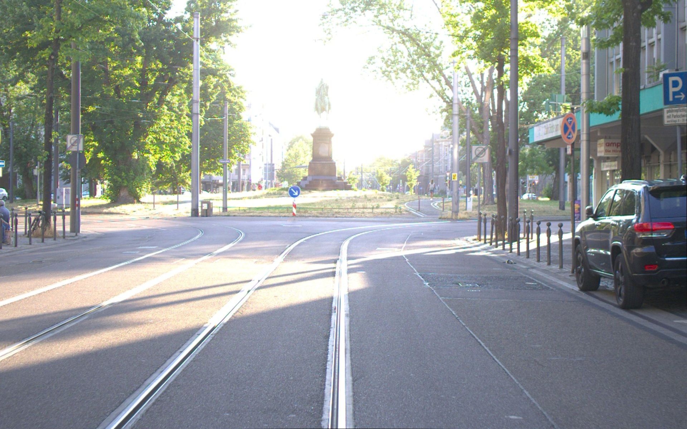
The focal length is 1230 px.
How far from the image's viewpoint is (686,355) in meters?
12.2

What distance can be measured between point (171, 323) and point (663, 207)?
22.1 feet

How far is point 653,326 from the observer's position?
1499 cm

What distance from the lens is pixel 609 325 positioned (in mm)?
14934

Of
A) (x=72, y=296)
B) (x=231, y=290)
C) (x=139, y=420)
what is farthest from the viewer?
(x=231, y=290)

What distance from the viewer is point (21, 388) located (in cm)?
957

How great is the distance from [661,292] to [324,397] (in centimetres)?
896

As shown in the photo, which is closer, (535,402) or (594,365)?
(535,402)

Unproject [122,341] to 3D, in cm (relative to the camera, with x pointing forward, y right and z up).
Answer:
(1254, -223, -133)

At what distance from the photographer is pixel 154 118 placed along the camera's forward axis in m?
78.7

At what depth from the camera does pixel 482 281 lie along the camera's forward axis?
21206 millimetres

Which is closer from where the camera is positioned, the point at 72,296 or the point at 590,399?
the point at 590,399

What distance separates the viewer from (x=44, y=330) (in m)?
13.5

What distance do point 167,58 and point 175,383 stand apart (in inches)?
2782

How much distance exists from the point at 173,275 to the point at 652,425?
1474 cm

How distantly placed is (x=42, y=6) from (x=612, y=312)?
61264 mm

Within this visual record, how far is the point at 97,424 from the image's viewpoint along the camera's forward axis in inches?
315

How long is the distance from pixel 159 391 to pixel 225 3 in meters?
67.6

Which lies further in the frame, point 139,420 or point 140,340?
point 140,340

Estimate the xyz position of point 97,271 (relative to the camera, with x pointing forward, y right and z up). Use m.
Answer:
(23.19, -4.62, -1.15)

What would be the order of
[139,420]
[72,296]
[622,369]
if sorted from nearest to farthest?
[139,420], [622,369], [72,296]

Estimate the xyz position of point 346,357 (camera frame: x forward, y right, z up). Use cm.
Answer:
(1185, 5, -141)

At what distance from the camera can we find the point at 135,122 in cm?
7868
